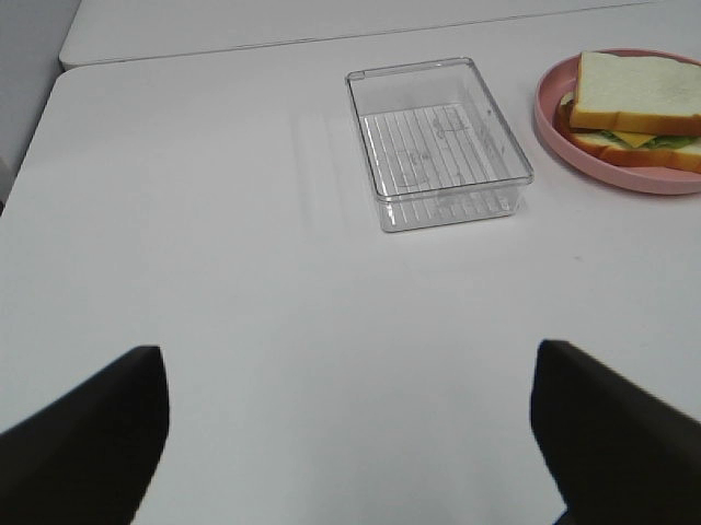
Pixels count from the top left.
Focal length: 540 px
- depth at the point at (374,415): 36.7 cm
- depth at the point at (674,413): 8.8 cm
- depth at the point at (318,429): 36.2 cm
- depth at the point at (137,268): 46.0 cm
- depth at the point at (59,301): 44.1 cm
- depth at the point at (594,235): 46.3 cm
